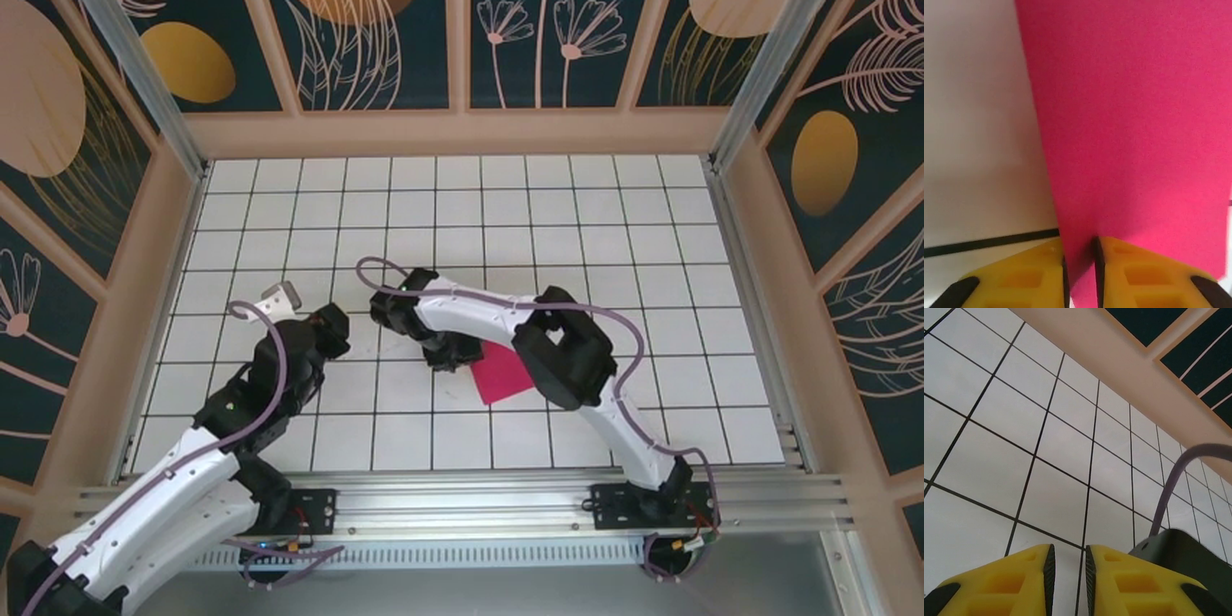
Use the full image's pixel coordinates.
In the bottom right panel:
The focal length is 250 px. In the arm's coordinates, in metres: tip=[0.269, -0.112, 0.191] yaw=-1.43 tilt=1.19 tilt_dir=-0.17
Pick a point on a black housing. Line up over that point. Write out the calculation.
Black housing: pixel (1197, 565)
Where the gripper would land: (935, 604)
Offset right in the image ≈ 0.075 m
Offset up in the image ≈ 0.006 m
Image right, in the arm's axes = (cos(yaw), sin(yaw)) = (cos(-1.43), sin(-1.43)) = (0.140, -0.990)
Image up, in the arm's axes = (-sin(yaw), cos(yaw)) = (0.990, 0.140)
Move = offset right * image right + offset up * image up = 0.075 * (0.140, -0.990) + 0.006 * (0.990, 0.140) = (0.016, -0.073) m
New position = tip + move = (0.269, -0.112) + (0.016, -0.073) = (0.285, -0.185) m
Length of the move = sqrt(0.016^2 + (-0.073)^2) = 0.075 m
Lined up before the move (within 0.02 m)? 0.075 >= 0.02, so no
